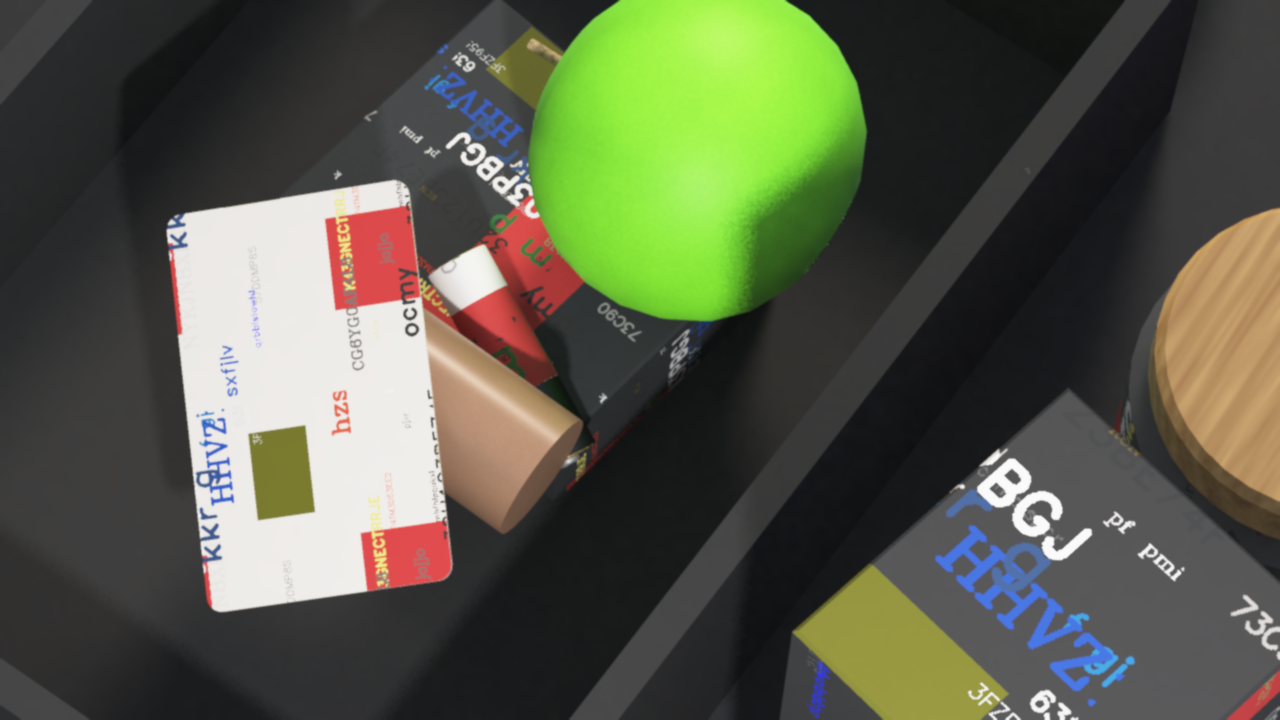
### Estimate depth: the card near (309, 397).
1072 mm

### the point at (1127, 428) or the point at (1241, 553) nearer to camera
The point at (1241, 553)

### I'd like to know the distance between the point at (479, 322) and the card near (309, 397).
46 mm

### How far does the camera sit from the point at (838, 298)?
1161 mm

### Please report the distance between the lens and the point at (479, 322).
1097 mm

### The point at (218, 449) — depth?
1075 mm

